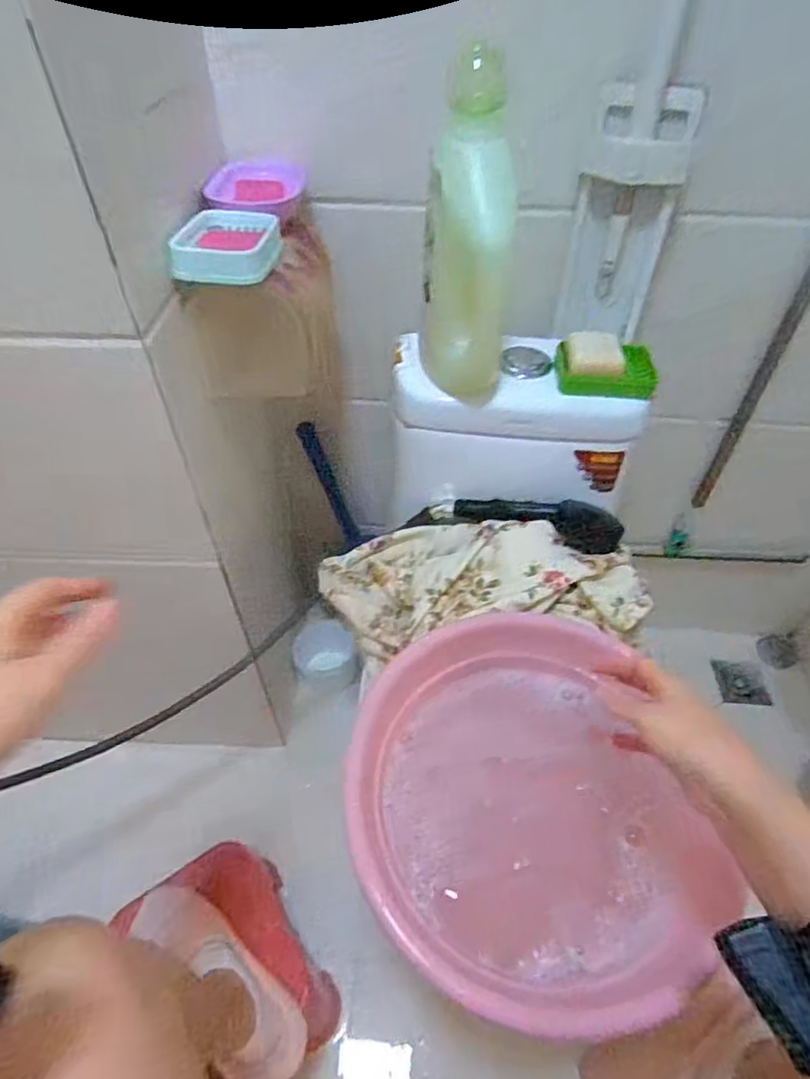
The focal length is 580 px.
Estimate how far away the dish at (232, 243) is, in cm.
56.7
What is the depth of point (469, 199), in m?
0.55
